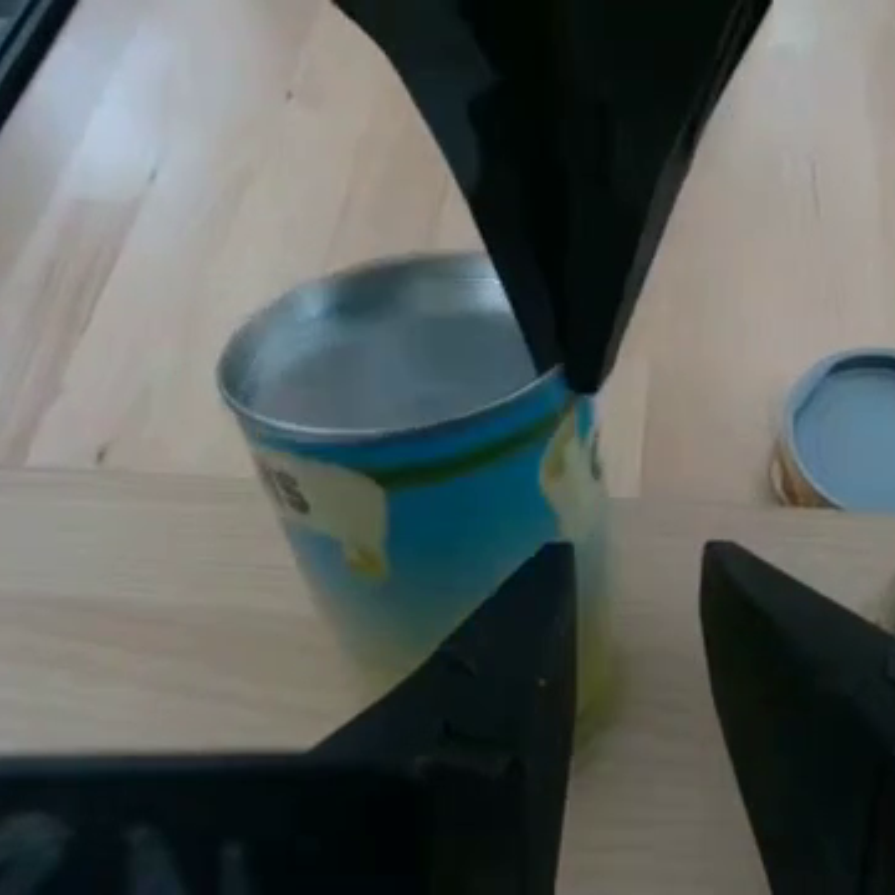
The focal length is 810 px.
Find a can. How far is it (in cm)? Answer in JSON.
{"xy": [421, 443], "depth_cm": 12.4}
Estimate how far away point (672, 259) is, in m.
0.335
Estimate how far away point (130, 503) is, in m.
0.248
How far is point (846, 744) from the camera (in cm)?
6.5
